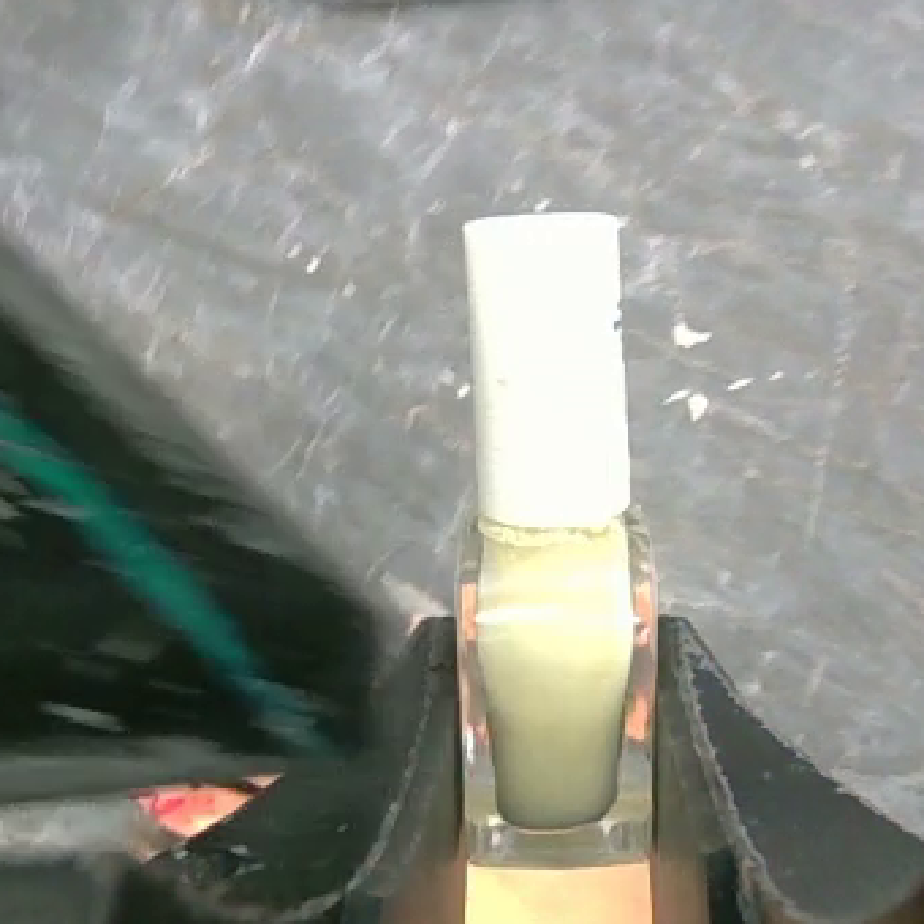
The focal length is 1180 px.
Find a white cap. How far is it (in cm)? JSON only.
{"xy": [539, 259], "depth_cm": 11.2}
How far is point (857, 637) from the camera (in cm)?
34.5
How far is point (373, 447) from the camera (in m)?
0.34
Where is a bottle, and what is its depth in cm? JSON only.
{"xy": [555, 580], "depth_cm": 11.4}
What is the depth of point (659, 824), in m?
0.12
